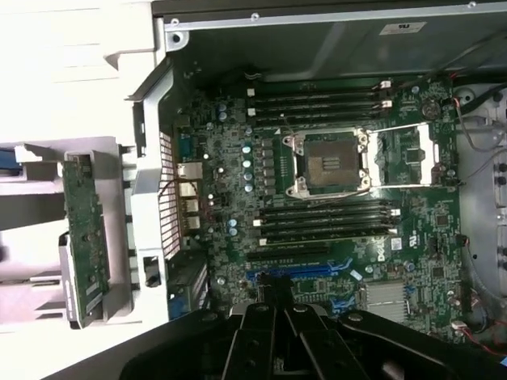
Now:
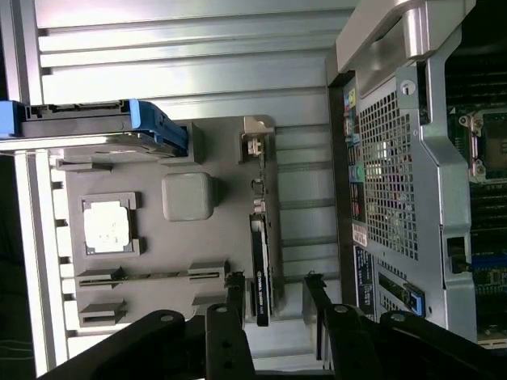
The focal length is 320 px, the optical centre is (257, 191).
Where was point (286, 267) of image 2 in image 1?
[133, 274]
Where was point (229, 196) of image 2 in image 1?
hidden
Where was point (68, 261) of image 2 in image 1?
out of view
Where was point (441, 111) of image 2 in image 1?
[155, 145]
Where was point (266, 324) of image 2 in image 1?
[78, 327]
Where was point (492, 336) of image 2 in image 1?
hidden
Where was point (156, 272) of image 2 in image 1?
[9, 279]
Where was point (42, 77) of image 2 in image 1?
out of view
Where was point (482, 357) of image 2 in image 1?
on the gripper
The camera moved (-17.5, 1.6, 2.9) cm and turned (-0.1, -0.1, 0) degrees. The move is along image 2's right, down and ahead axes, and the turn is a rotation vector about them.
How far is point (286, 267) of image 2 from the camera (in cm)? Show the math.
Same point in image 1: (133, 274)
Lens distortion: small
Corrected for the turn = (133, 274) rotated by (0.1, 0.1, 0) degrees = (134, 273)
Disparity in x = 134 - 286 = -152 px
Pixels from centre = 134 - 257 = -123 px
Depth = (focal length * move right - pixels from centre * move ahead) / disparity = (320 * (-17.5) - (-123) * 2.9) / (-152) = (-5600 - (-356.7)) / (-152) = -5243.3 / (-152) = 34.5 cm
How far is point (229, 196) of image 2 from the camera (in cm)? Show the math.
Same point in image 1: hidden, so can't triangulate
Depth ≈ 33.1 cm
